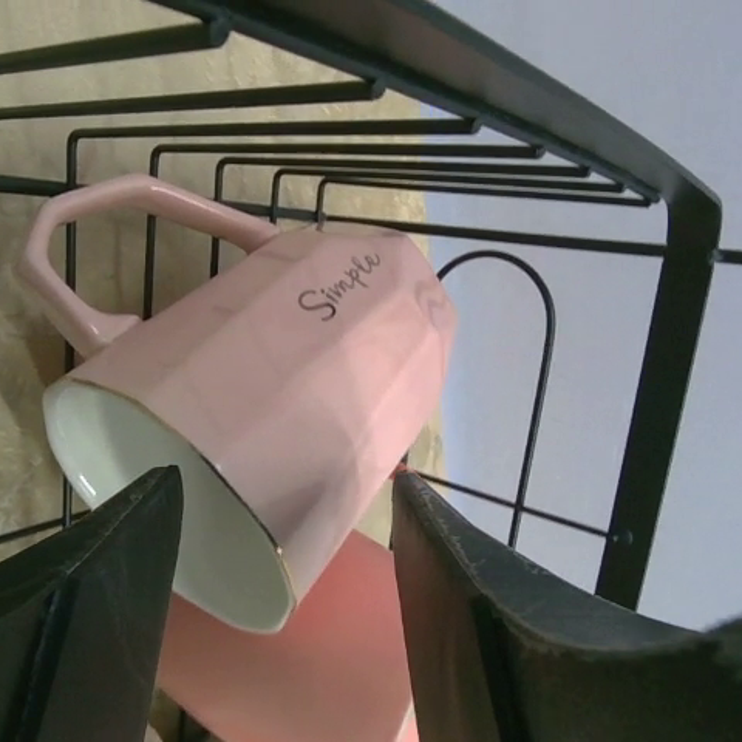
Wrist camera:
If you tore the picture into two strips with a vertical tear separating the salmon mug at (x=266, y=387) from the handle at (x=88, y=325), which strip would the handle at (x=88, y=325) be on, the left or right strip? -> left
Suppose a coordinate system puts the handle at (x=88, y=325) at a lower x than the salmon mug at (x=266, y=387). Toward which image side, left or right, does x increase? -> right
